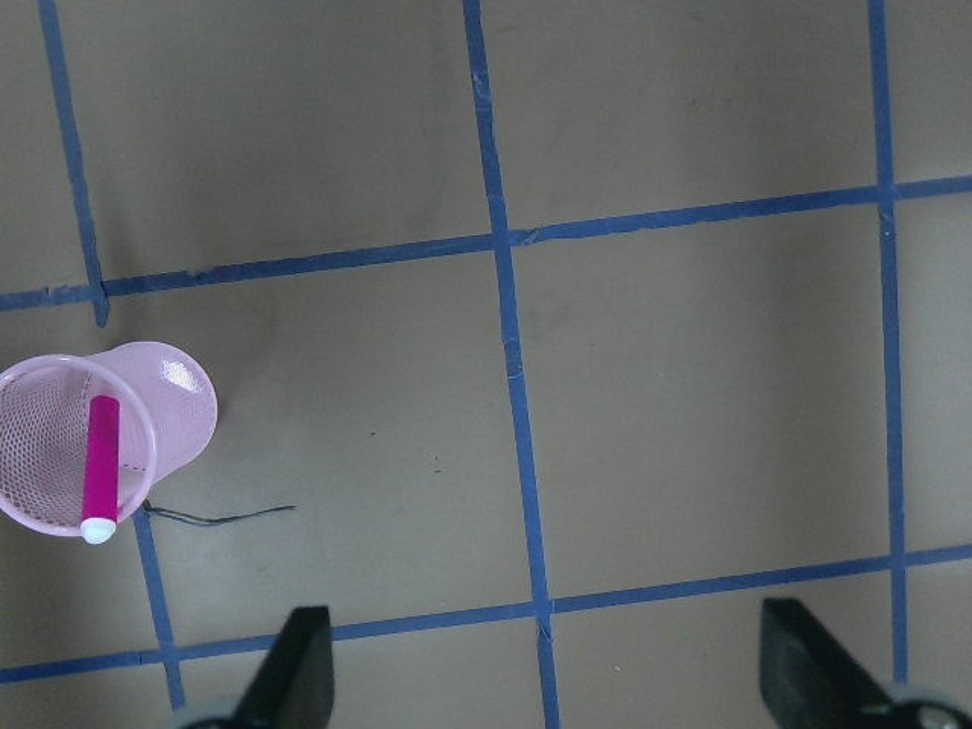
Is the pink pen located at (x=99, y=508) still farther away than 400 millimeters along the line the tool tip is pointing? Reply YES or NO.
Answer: NO
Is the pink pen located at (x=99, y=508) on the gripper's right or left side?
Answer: left
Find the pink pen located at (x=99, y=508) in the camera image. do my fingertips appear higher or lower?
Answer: lower
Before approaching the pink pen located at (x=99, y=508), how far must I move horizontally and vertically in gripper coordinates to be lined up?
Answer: left by 199 millimeters and down by 30 millimeters
